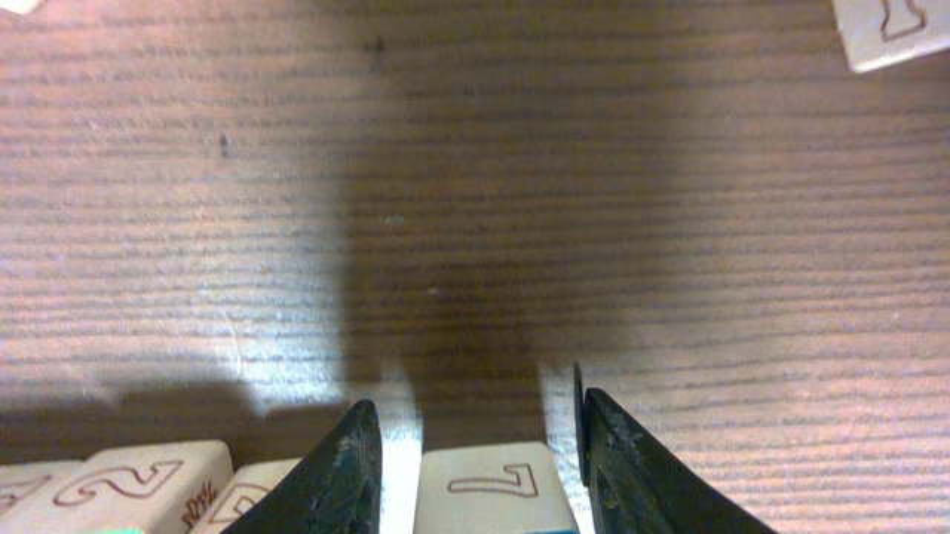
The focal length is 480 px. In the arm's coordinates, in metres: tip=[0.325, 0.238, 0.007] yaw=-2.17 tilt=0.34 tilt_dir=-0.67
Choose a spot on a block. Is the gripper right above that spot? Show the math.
Block: at (490, 487)
Spot straight below the gripper: (469, 441)
Gap right in the image ≈ 0.004 m
Gap up in the image ≈ -0.004 m
Image right, in the arm's axes = (cos(yaw), sin(yaw)) = (cos(-2.17), sin(-2.17)) = (-0.564, -0.826)
Image up, in the arm's axes = (-sin(yaw), cos(yaw)) = (0.826, -0.564)
Move = gap right × image right + gap up × image up = 0.004 × (-0.564, -0.826) + (-0.004) × (0.826, -0.564) = (-0.006, -0.001) m
New position = tip + move = (0.325, 0.238) + (-0.006, -0.001) = (0.319, 0.237) m
Distance to move = √((-0.006)² + (-0.001)²) = 0.006 m
Lined up (within 0.02 m)? 0.006 < 0.02, so yes
